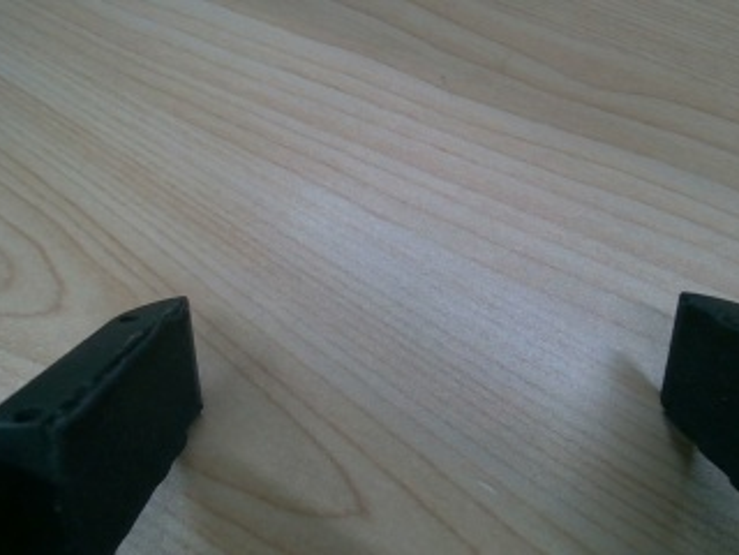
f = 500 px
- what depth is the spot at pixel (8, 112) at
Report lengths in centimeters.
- 13.8 centimeters.
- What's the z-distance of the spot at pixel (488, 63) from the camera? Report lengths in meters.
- 0.143 meters.
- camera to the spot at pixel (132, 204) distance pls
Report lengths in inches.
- 4.8 inches.
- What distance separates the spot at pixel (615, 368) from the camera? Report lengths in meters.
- 0.102 meters.
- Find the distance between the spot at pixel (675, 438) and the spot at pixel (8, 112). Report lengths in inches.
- 7.1 inches.
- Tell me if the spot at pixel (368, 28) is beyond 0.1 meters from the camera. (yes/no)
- Yes.
